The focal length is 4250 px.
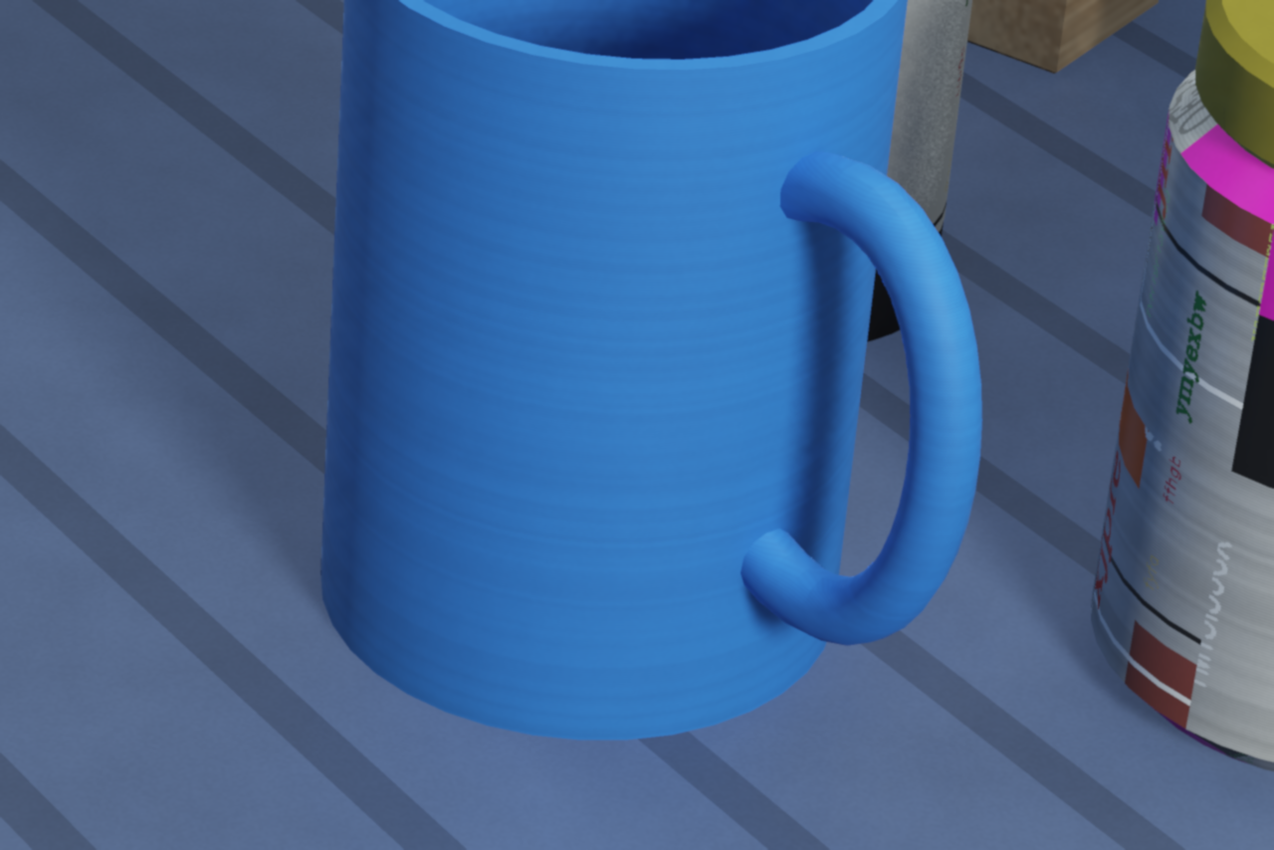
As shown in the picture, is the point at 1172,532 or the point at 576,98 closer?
the point at 576,98

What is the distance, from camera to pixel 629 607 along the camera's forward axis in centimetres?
62.2

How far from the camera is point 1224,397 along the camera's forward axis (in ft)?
1.998

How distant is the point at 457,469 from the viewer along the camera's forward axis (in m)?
0.615

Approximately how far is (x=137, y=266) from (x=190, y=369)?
0.035m

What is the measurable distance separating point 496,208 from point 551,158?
0.012 m

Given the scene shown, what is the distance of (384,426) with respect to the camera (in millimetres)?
622

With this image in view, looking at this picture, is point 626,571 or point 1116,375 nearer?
point 626,571

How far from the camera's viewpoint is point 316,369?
717 mm

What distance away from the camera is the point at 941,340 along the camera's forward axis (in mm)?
579

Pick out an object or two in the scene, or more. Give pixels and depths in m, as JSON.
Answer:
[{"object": "mug", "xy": [625, 355], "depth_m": 0.598}]

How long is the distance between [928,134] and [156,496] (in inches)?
5.76

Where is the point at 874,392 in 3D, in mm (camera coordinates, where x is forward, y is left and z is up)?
(724, -40, 6)

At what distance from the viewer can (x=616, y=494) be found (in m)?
0.611

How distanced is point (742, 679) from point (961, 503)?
0.206ft

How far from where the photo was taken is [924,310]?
578 millimetres

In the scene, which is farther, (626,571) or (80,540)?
(80,540)

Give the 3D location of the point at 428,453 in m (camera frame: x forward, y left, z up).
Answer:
(0.617, 0.030, -0.004)
